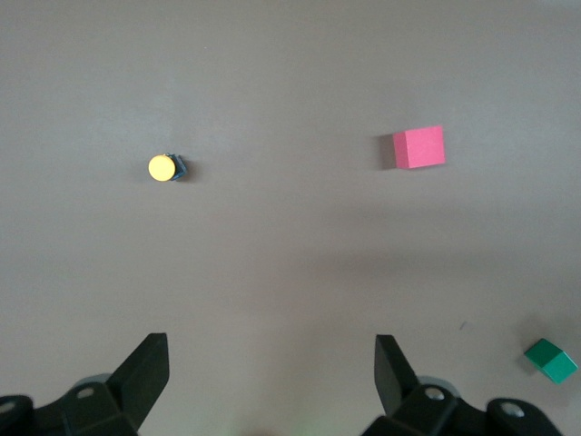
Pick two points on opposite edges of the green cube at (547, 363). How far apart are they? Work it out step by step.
Real size ≈ 5.3 cm
Opposite edges: (540, 371), (561, 350)
Size in the image = sqrt((561 - 540)^2 + (371 - 350)^2) = 30 px
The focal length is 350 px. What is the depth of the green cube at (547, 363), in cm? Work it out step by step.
Distance = focal length * real size / size in the image = 350 * 5.3 / 30 = 61.8 cm
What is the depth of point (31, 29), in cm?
55.8
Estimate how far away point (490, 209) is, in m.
0.636
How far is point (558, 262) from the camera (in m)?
0.658
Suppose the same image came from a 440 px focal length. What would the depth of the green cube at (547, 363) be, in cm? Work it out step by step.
Distance = focal length * real size / size in the image = 440 * 5.3 / 30 = 77.7 cm
